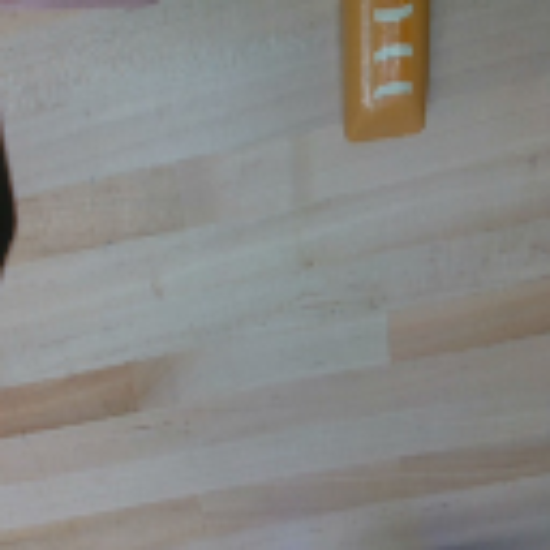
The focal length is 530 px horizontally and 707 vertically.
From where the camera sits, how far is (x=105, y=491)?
0.43 meters

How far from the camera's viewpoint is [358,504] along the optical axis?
0.43 m

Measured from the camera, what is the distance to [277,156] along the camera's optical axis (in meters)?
0.33

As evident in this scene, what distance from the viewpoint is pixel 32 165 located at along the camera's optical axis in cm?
32.9

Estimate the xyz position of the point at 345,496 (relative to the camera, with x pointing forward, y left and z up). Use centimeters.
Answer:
(43.0, -5.7, -13.5)

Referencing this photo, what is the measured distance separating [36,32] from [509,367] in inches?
13.75

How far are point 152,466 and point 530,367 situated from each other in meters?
0.29

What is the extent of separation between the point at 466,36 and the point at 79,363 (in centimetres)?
30.0

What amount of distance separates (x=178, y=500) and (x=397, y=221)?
0.24 metres

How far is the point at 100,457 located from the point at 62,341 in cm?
8.2

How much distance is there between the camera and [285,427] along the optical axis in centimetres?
40.4

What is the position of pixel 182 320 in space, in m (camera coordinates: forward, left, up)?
(0.369, 0.065, -0.024)

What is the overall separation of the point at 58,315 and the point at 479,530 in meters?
0.35

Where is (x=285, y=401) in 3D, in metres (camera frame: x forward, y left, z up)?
(0.395, -0.007, -0.071)

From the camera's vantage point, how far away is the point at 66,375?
0.39 meters

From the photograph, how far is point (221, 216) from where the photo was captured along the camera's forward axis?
34.3cm

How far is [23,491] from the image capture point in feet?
1.40

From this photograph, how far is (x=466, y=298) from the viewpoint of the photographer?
367mm
